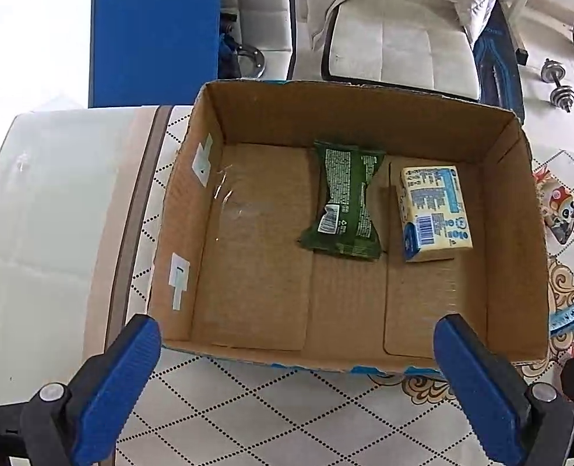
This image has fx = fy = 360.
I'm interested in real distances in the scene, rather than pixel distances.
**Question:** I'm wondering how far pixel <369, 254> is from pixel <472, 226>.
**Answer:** I'd say 13.2 cm.

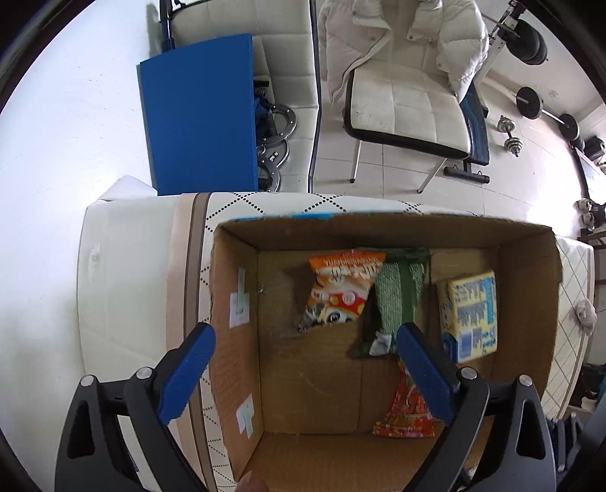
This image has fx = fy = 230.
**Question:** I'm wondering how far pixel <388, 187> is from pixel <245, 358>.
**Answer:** I'd say 98.3 cm.

